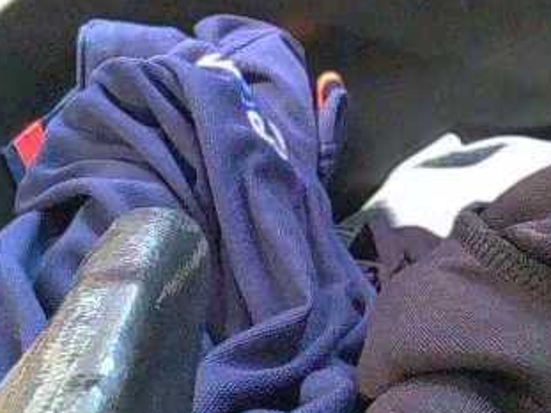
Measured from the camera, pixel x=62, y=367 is 2.6 inches away.
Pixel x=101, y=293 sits 3.0 inches from the camera.
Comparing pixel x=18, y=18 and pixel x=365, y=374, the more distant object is pixel x=18, y=18.
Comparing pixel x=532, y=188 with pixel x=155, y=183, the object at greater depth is pixel x=155, y=183.
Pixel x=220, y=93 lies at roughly 8.3 inches from the camera.
